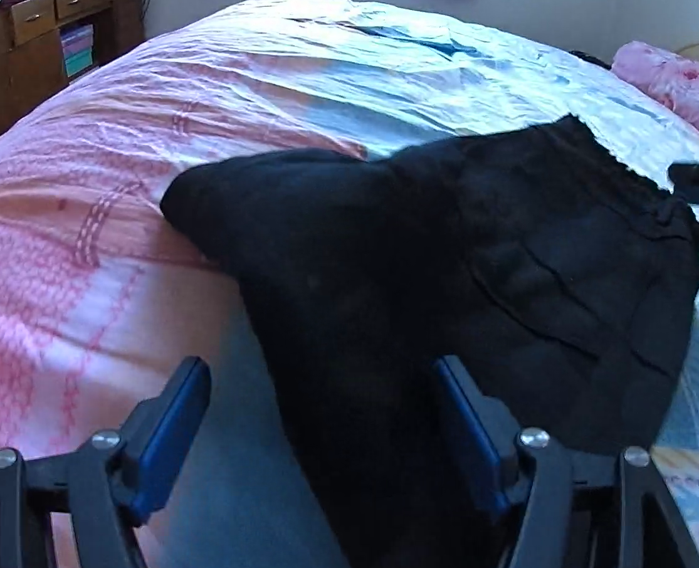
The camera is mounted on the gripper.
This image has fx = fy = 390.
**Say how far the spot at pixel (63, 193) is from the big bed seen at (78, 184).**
11 mm

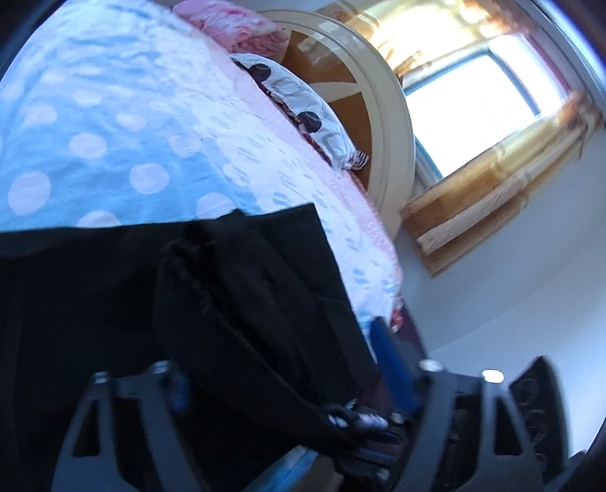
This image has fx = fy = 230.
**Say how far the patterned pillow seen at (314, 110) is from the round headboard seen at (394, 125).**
419 mm

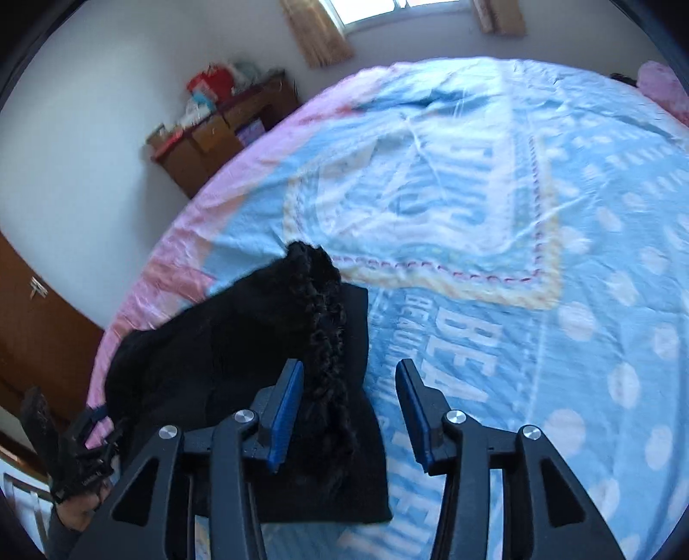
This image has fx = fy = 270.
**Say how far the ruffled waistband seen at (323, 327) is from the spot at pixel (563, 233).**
197 mm

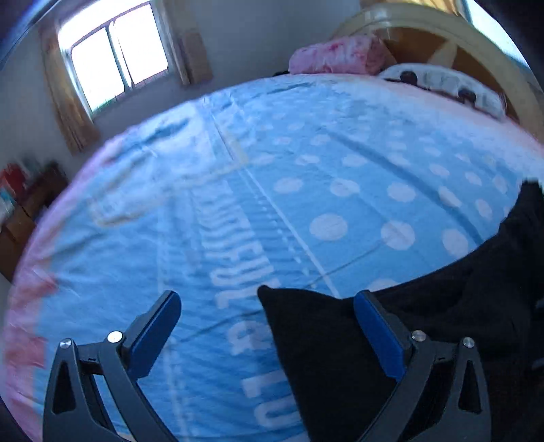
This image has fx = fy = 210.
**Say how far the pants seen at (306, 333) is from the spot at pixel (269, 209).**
127 mm

